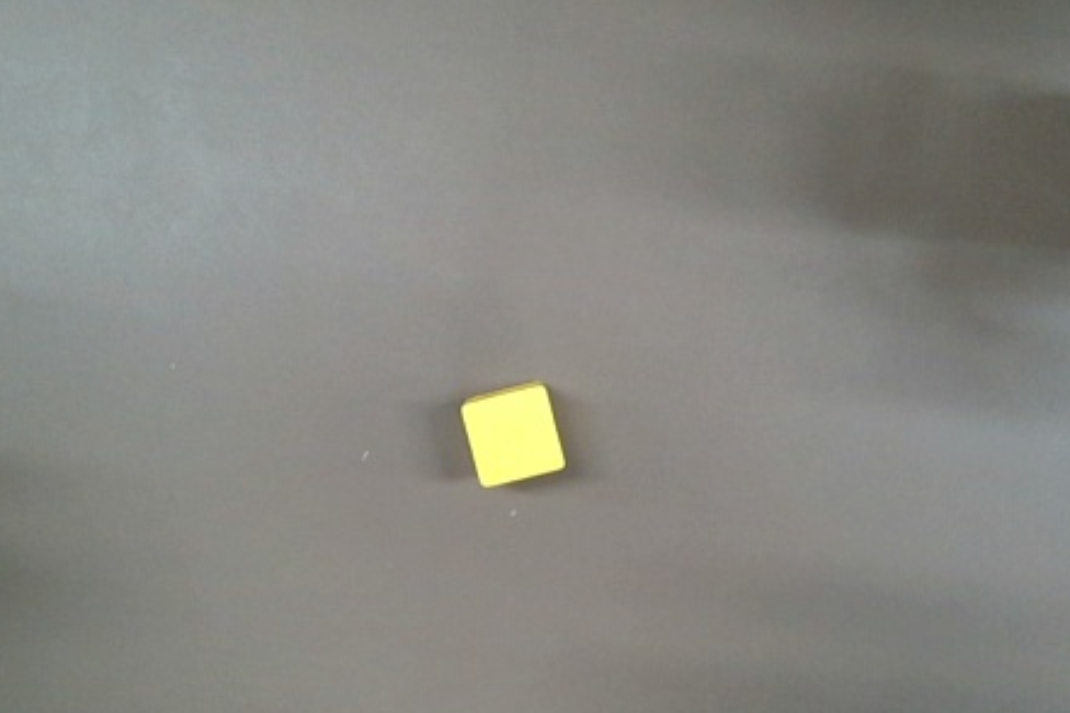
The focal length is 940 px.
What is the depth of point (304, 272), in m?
0.57
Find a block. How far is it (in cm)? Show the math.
Location: (510, 432)
Opposite edges: (502, 392), (524, 481)
Apparent size = √((524 − 502)² + (481 − 392)²) = 92 px
Physical size ≈ 5.3 cm
Distance = focal length × physical size ÷ apparent size = 940 × 5.3 ÷ 92 = 54.2 cm
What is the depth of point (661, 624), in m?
0.60
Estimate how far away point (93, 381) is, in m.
0.58
